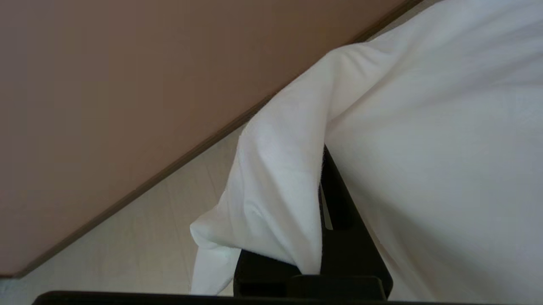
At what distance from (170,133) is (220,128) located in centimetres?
18.3

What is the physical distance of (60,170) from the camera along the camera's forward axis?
85.7 cm

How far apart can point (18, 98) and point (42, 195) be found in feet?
1.372

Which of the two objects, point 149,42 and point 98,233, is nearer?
point 149,42

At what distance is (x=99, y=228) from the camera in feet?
3.999

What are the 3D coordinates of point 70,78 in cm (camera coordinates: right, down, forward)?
(-49.1, -18.8, 66.3)

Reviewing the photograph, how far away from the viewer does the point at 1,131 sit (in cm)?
68.6

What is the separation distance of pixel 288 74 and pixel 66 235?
1133mm

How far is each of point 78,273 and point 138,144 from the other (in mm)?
724

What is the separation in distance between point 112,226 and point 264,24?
1.038 meters

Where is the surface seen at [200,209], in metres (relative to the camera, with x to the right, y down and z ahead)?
(-0.261, 0.195, 1.006)

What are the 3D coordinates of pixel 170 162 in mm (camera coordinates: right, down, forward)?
(-392, 24, 1063)

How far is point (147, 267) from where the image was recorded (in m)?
1.020

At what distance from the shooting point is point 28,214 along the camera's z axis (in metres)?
0.958

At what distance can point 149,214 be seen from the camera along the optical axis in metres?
1.111

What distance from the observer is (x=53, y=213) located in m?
1.012

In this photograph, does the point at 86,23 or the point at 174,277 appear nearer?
the point at 86,23

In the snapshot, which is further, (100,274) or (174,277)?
(100,274)

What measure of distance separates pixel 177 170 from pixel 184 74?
0.462 metres

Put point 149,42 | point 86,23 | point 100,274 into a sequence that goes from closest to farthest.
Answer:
point 86,23, point 149,42, point 100,274

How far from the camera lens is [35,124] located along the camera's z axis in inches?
27.99

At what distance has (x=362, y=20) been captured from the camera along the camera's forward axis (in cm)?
92.9

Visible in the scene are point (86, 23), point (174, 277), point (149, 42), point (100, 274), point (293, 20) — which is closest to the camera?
point (86, 23)
